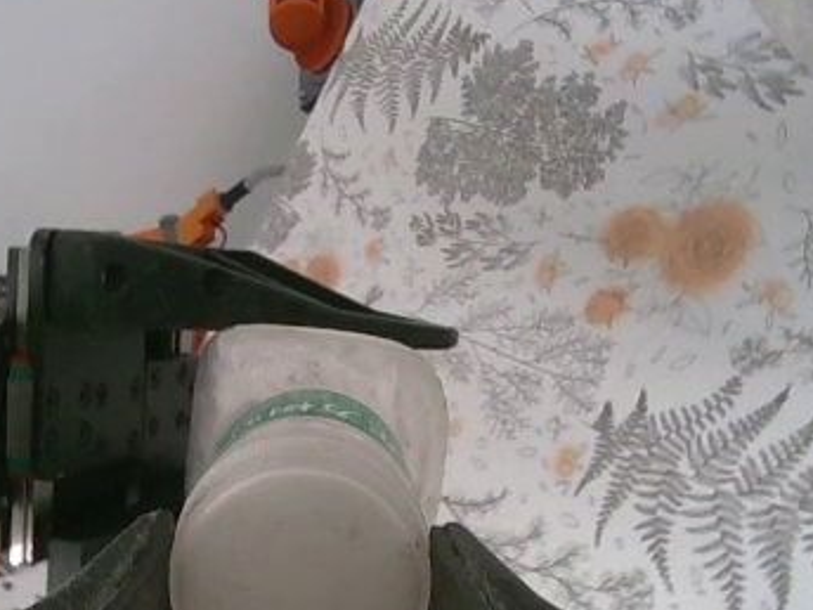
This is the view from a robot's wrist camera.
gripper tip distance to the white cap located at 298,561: 1.3 centimeters
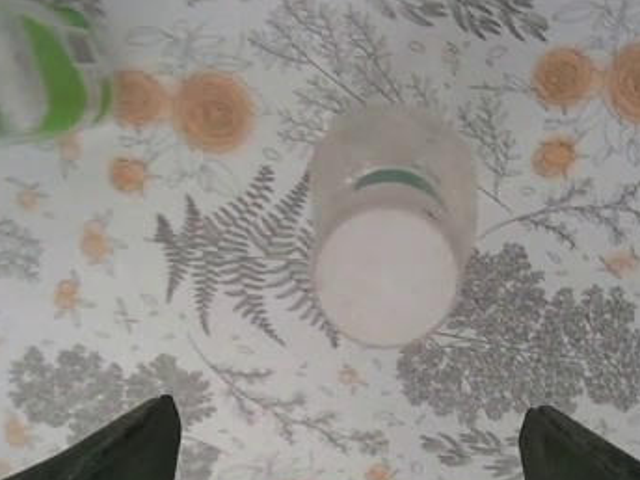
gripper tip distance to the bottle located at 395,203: 5.8 centimeters
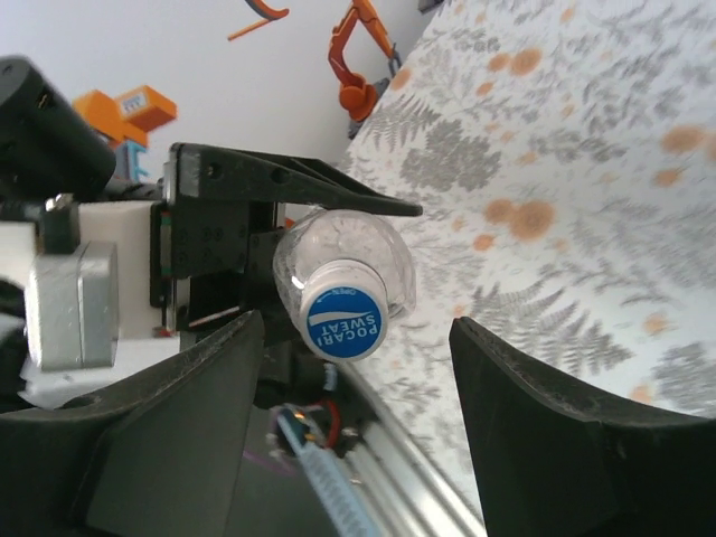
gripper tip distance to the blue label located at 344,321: 0.8 centimeters
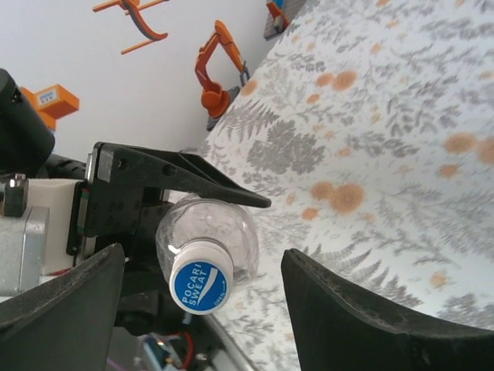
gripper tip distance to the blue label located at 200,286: 2.4 centimeters
